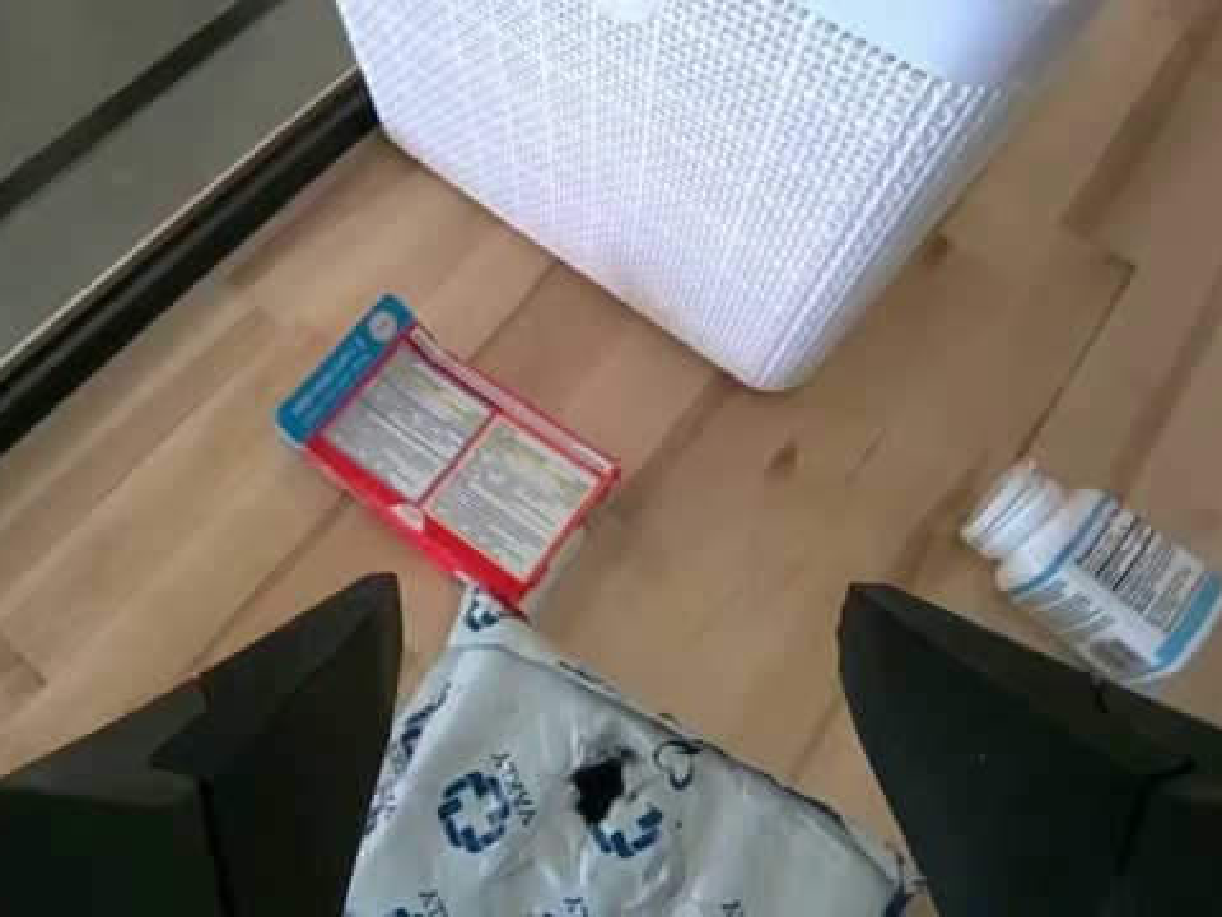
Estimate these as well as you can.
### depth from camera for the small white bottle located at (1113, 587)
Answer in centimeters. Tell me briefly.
30.5 cm.

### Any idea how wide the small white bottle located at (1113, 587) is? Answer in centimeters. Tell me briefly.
About 5.3 cm.

